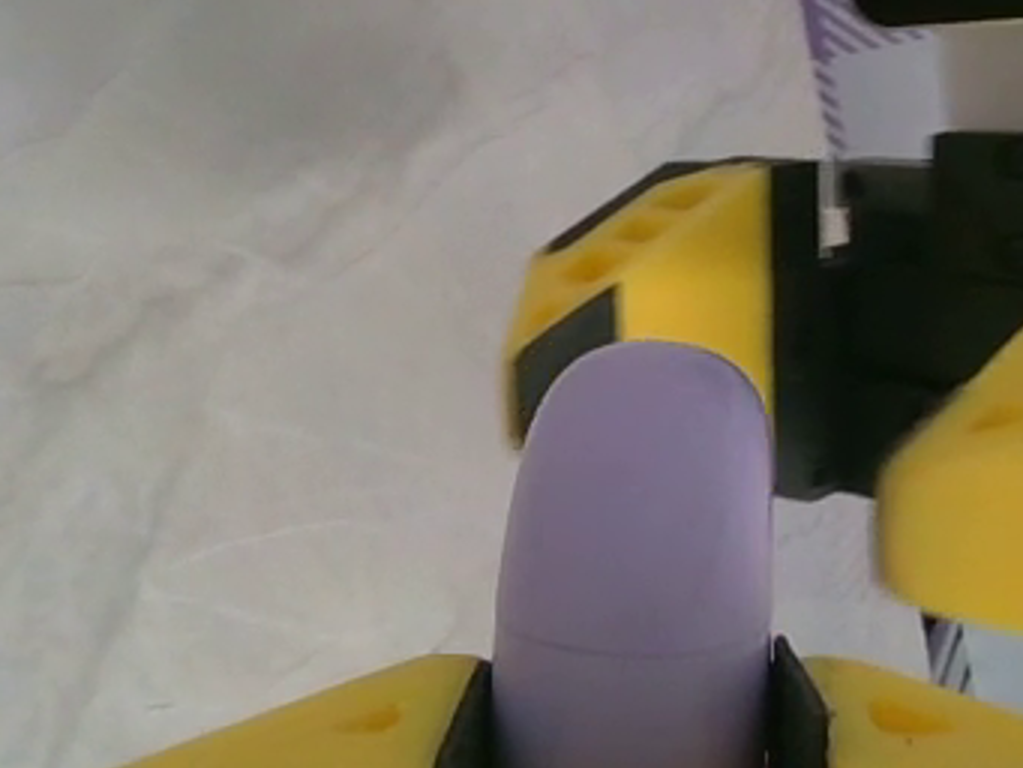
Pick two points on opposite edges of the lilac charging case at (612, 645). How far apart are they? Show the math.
Physical size ≈ 1.9 cm
Edges: (495, 637), (768, 656)
Apparent size = sqrt((768 - 495)^2 + (656 - 637)^2) = 274 px
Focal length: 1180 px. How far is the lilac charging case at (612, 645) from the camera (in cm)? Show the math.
Distance = focal length * physical size / apparent size = 1180 * 1.9 / 274 = 8.2 cm
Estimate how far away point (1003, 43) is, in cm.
18.8
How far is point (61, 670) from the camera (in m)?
0.204
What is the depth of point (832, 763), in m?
0.072
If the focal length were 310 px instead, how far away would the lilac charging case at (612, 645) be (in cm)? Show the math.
Distance = focal length * physical size / apparent size = 310 * 1.9 / 274 = 2.1 cm
